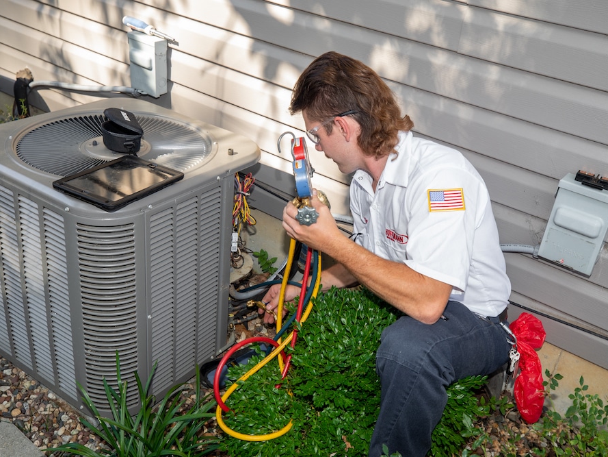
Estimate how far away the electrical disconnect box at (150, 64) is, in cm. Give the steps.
Opposite edges: (146, 34), (146, 94)
Actual size ≈ 33.4 cm
Size in the image = 94 - 34 = 60 px
Focal length ≈ 610 px
Depth = focal length · actual size / size in the image = 610 · 33.4 / 60 = 339.6 cm
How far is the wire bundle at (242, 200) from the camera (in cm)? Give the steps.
Opposite edges: (237, 172), (239, 235)
Actual size ≈ 31.0 cm
Size in the image = √((239 - 237)² + (235 - 172)²) = 63 px
Depth = focal length · actual size / size in the image = 610 · 31.0 / 63 = 300.2 cm
